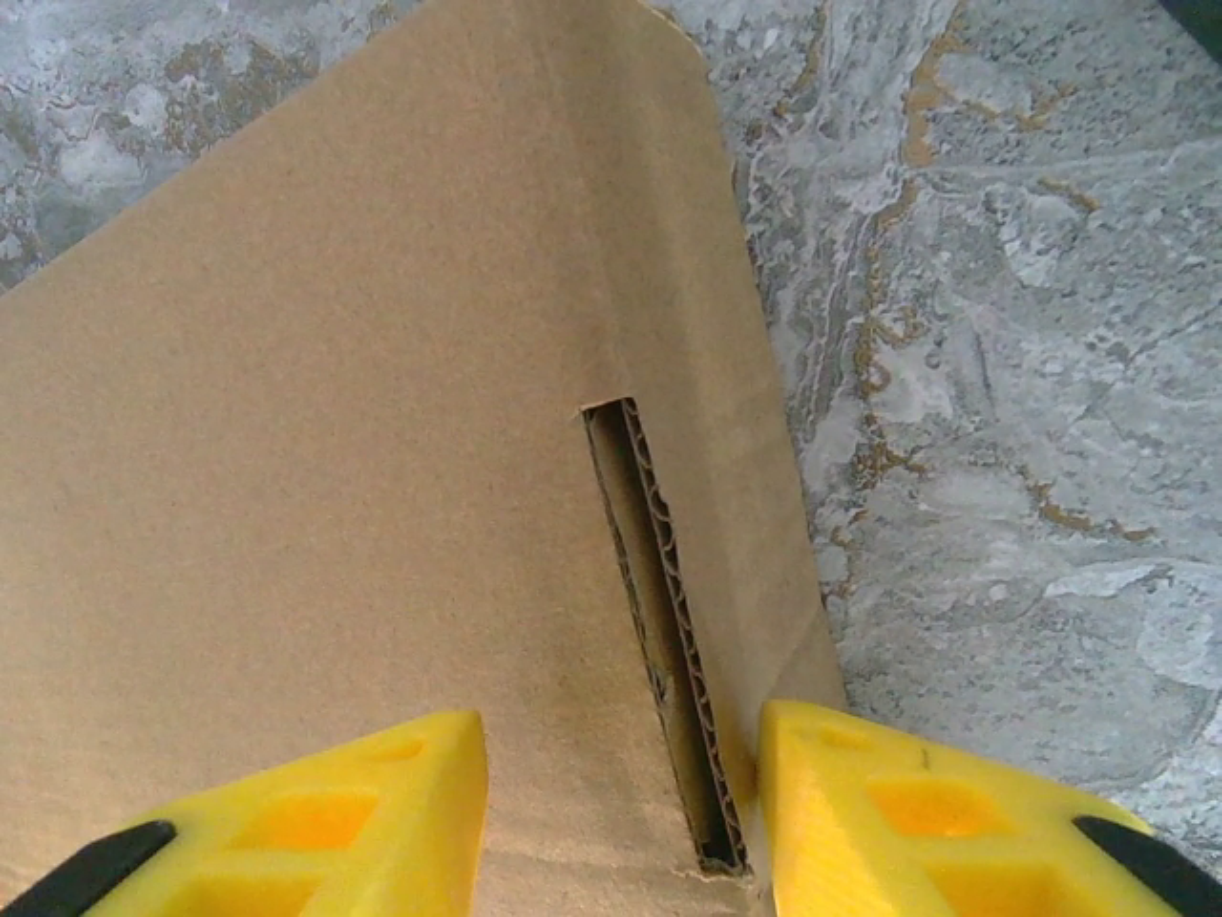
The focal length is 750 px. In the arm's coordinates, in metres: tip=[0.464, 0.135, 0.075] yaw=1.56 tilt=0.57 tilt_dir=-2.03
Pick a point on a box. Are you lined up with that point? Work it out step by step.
Box: at (392, 425)
Where the gripper would land: (644, 718)
Offset right in the picture ≈ -0.040 m
Offset up in the picture ≈ 0.037 m
Picture right, in the arm's axes = (cos(yaw), sin(yaw)) = (cos(1.56), sin(1.56)) = (0.011, 1.000)
Picture up, in the arm's axes = (-sin(yaw), cos(yaw)) = (-1.000, 0.011)
Move = offset right × picture right + offset up × picture up = -0.040 × (0.011, 1.000) + 0.037 × (-1.000, 0.011) = (-0.037, -0.040) m
Goal = tip + move = (0.464, 0.135) + (-0.037, -0.040) = (0.427, 0.095) m
Distance to move = √((-0.037)² + (-0.040)²) = 0.054 m
Lined up (within 0.02 m)? 0.054 ≥ 0.02, so no
